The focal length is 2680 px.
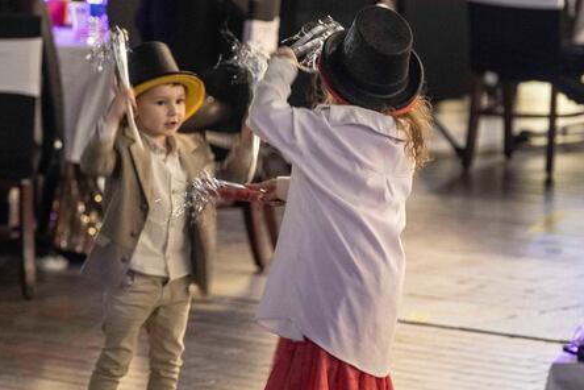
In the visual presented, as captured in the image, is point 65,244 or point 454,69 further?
point 454,69

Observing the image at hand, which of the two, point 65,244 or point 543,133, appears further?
point 543,133

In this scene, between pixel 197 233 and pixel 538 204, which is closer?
pixel 197 233

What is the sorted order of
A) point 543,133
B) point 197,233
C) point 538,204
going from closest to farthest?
point 197,233, point 538,204, point 543,133

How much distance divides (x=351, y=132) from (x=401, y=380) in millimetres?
2944

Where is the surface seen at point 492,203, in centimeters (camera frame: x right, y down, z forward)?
(104, 4, 1390)

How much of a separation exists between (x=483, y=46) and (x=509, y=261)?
355cm

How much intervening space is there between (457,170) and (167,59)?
805 cm

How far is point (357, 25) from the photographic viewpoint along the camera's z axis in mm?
6378

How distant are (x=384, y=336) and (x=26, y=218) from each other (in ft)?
15.4

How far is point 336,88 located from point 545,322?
4.09 m

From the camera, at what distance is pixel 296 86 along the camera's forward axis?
11.0m

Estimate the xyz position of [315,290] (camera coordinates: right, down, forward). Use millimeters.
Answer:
(54, 225, 6323)

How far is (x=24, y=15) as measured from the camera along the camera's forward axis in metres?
10.9

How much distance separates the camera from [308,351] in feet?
21.0

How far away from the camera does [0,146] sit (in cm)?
1089

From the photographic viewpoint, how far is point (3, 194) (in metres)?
12.1

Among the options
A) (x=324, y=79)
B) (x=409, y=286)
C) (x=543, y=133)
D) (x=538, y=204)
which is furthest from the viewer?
(x=543, y=133)

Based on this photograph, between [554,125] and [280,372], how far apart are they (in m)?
8.52

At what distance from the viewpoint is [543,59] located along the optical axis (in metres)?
14.9

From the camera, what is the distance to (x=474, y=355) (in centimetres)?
960

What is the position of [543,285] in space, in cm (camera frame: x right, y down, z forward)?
(105, 38, 1118)

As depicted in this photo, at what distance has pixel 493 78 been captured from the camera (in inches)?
722
